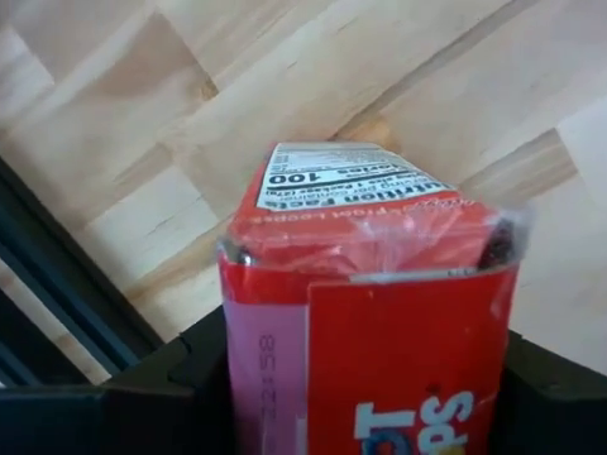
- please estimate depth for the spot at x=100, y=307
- 0.189 m
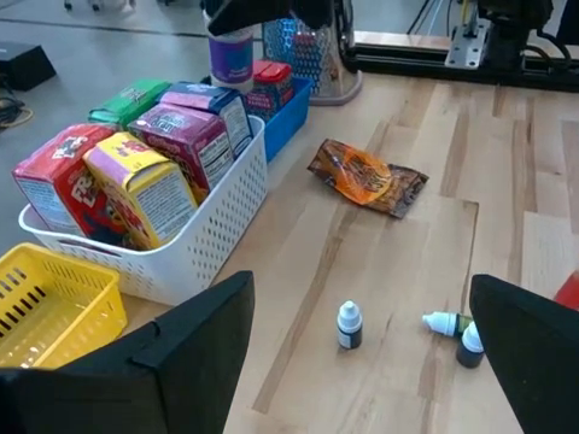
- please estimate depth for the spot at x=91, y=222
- 0.331 m
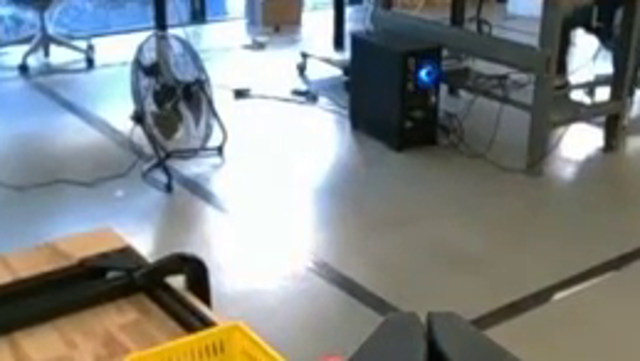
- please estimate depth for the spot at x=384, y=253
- 2.876 m
